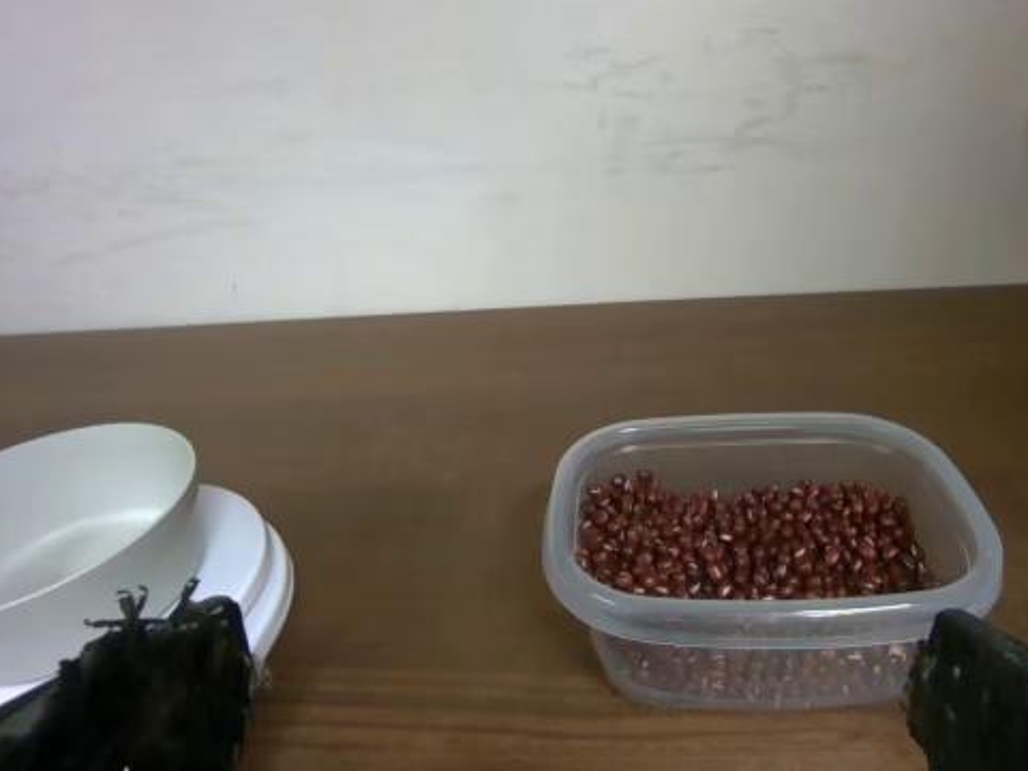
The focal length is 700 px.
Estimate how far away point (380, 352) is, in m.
0.57
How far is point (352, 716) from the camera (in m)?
0.28
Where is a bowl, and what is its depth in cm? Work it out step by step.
Location: (709, 654)
Endpoints: (542, 562), (1001, 562)
Apparent size = 1001 - 542 = 459 px
Real size ≈ 15.6 cm
Distance = focal length · real size / apparent size = 700 · 15.6 / 459 = 23.8 cm
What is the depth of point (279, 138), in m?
0.57
